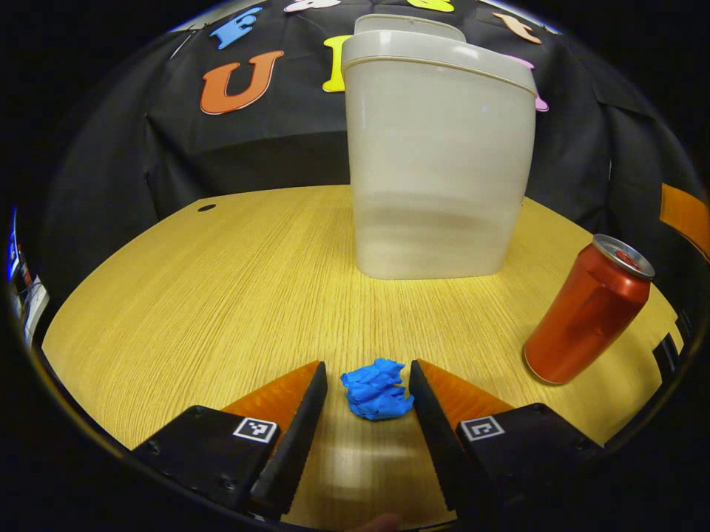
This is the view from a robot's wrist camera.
Report the depth value at pixel (520, 258). Round it.
27 centimeters
Range to pixel (397, 291)? Round it.
23 centimeters
Please tell me the depth of pixel (301, 274) as seen from the camera. Round it.
26 centimeters
Find the distance between pixel (462, 123) and the camera. Round it.
14 centimeters
What's the depth to pixel (304, 423)? Round it.
8 centimeters
What distance separates pixel (462, 123) from pixel (397, 291)? Round it.
19 centimeters
How long would a straight line from pixel (304, 423) to pixel (396, 442) be? Round it.
6 centimeters
Depth of pixel (442, 115) from the viewer? Round it.
14 centimeters
